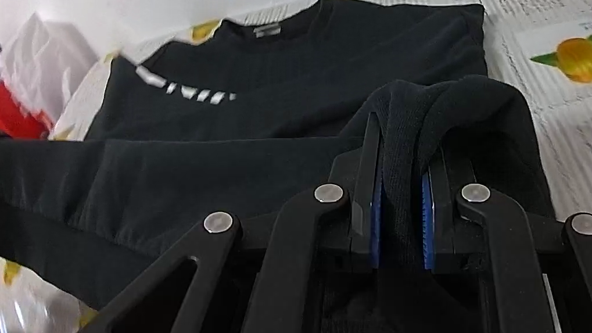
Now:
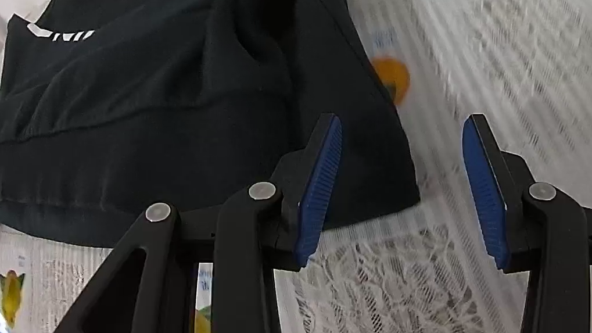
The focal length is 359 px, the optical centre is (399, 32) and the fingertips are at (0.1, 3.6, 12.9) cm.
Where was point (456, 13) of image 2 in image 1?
[572, 127]
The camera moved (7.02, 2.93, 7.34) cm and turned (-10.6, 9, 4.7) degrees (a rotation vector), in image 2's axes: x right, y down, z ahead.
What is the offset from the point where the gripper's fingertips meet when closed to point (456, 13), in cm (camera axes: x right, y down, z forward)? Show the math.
In image 1: (572, 127)
Lens distortion: too large to triangulate
Depth by eye ≈ 23.1 cm
Right of the camera = (x - centre x) × depth / focal length = (456 - 399) × 23.1 / 359 = 3.7 cm
Down from the camera = (y - centre y) × depth / focal length = (13 - 32) × 23.1 / 359 = -1.2 cm
From the fingertips = (right, down, depth) - fingertips = (3.7, -1.2, 23.1) - (0.1, 3.6, 12.9) = (3.6, -4.8, 10.2) cm
Would the fingertips close on that exact spot? no
